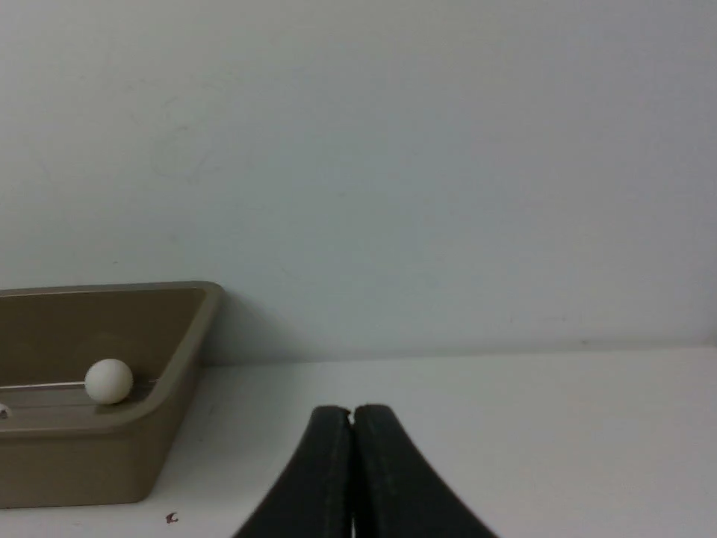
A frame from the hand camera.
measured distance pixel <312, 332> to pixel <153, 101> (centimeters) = 25
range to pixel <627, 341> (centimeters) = 64
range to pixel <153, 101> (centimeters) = 57
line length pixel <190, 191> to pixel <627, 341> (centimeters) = 42
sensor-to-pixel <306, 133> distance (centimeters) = 57
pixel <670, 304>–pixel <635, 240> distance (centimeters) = 7
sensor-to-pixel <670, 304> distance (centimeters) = 63
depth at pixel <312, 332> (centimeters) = 65
